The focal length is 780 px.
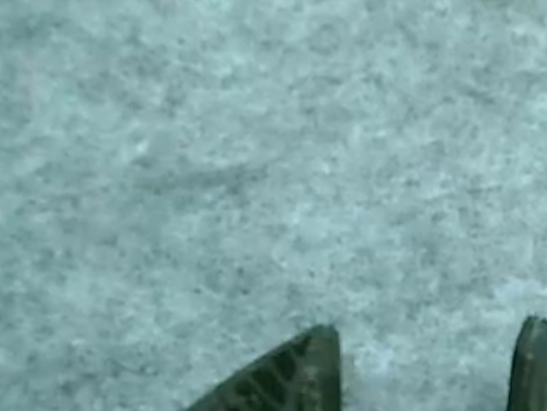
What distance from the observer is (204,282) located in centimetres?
13.0

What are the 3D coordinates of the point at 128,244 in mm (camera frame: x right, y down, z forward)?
(-23, 6, 130)

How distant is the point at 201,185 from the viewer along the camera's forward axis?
0.129 meters

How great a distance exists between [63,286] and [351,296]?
0.045 meters

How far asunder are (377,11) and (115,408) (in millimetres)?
76

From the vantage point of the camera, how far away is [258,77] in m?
0.128

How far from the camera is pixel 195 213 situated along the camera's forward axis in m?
0.130

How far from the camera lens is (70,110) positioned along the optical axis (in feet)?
0.426

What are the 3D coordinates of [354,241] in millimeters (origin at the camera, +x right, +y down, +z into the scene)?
(13, 6, 129)

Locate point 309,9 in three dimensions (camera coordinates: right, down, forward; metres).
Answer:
(0.006, -0.032, 0.128)

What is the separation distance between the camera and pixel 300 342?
115 millimetres

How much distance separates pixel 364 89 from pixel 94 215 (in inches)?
1.86

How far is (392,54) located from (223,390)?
6.0cm

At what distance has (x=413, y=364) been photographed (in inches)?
5.10

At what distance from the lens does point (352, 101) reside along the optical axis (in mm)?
128

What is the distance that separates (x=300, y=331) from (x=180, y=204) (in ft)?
0.093

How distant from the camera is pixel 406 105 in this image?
0.128 m
